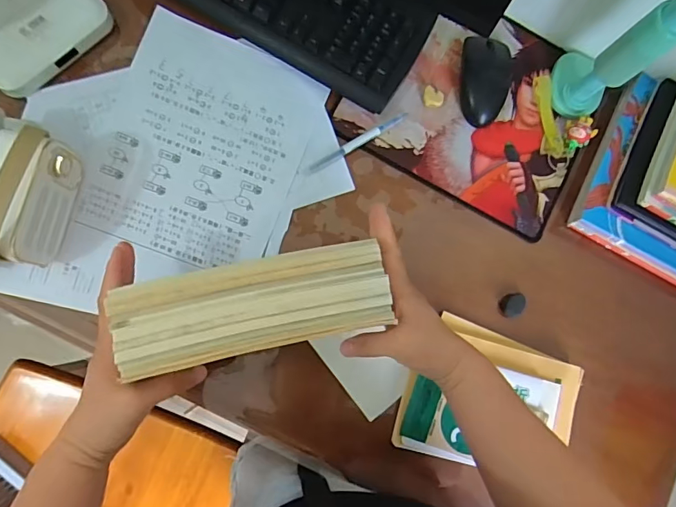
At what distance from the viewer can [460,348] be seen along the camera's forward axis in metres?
0.379

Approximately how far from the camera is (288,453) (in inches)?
20.02

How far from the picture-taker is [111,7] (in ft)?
1.761

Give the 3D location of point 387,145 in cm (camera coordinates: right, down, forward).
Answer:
(5.8, -12.6, 53.8)

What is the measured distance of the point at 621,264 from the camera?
1.807 ft

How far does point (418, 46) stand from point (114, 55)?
0.340 metres

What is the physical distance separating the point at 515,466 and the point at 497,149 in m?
0.358

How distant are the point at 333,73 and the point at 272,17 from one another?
0.090 m

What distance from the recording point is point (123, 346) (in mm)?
347

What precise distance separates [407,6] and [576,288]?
0.386 m

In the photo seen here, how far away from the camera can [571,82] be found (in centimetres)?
53.8

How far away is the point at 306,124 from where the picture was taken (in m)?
0.529

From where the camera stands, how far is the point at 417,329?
37.4 cm

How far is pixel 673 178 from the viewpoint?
471mm

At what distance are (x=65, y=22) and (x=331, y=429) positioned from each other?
51.5 cm

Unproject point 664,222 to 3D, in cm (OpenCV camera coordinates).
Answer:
(36.7, -3.5, 50.0)

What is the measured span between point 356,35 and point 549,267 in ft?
1.149

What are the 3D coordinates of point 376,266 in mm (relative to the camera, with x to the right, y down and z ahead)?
(32, 10, 373)
